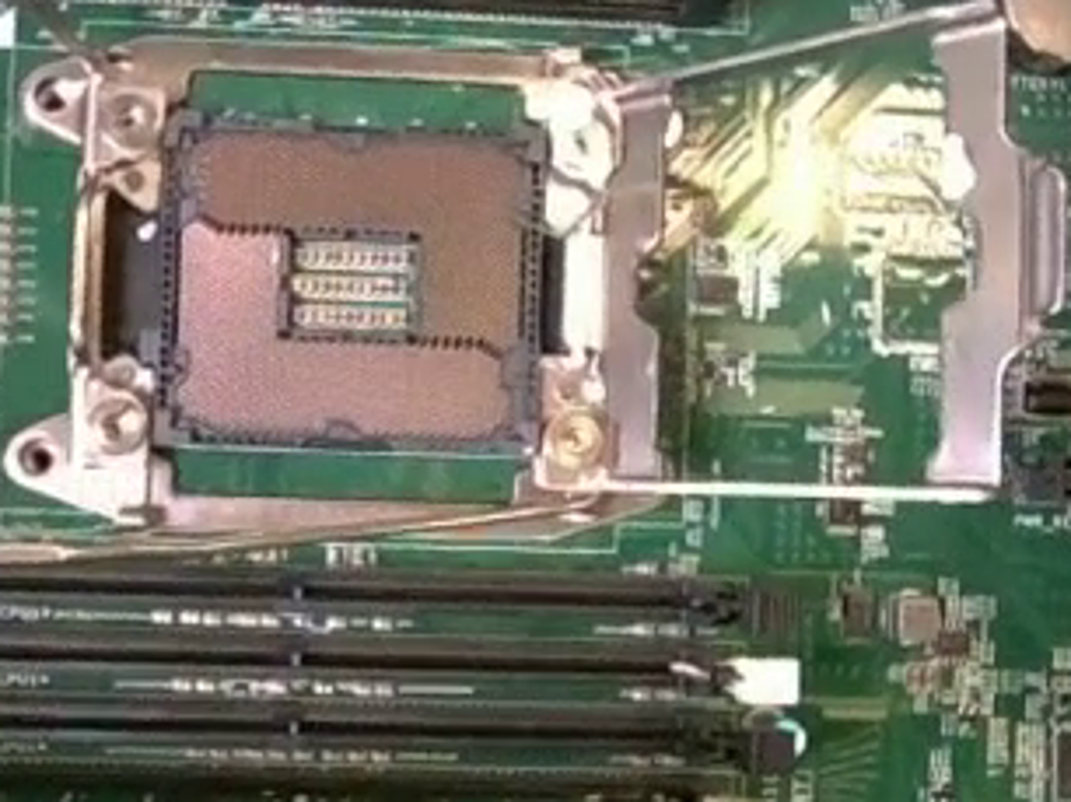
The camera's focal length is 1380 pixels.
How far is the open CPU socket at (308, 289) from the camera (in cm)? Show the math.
True size ≈ 8.5 cm
Endpoints: (74, 281), (630, 300)
Size in the image = sqrt((630 - 74)^2 + (300 - 281)^2) = 556 px
Depth = focal length * true size / size in the image = 1380 * 8.5 / 556 = 21.1 cm
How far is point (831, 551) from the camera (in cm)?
21.8
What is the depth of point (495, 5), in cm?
21.7
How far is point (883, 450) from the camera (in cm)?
22.0
